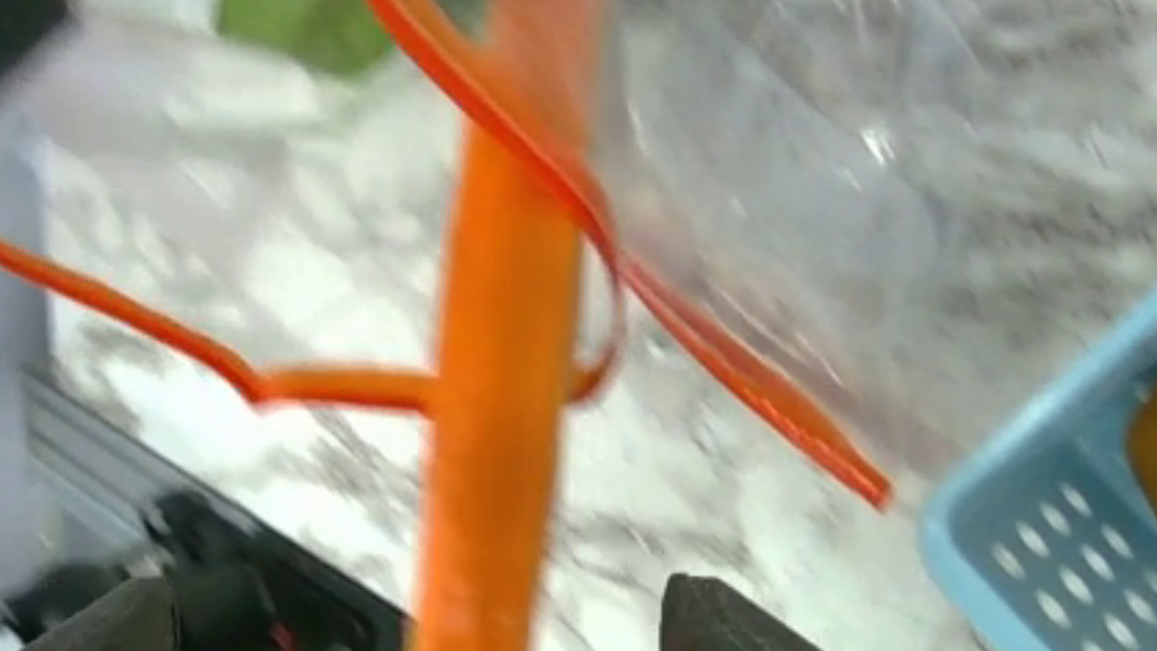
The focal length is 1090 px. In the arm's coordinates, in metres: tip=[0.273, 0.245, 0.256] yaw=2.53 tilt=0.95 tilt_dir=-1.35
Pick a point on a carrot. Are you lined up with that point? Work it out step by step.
Carrot: at (505, 344)
Spot straight below the gripper: (1027, 347)
Gap right in the image ~ -0.041 m
Gap up in the image ~ 0.020 m
Image right, in the arm's axes = (cos(yaw), sin(yaw)) = (cos(2.53), sin(2.53)) = (-0.819, 0.574)
Image up, in the arm's axes = (-sin(yaw), cos(yaw)) = (-0.574, -0.819)
Move = gap right * image right + gap up * image up = -0.041 * (-0.819, 0.574) + 0.020 * (-0.574, -0.819) = (0.022, -0.040) m
Target = tip + move = (0.273, 0.245) + (0.022, -0.040) = (0.295, 0.205) m
Distance to move = sqrt(0.022**2 + (-0.040)**2) = 0.046 m
Lined up (within 0.02 m)? 0.046 >= 0.02, so no
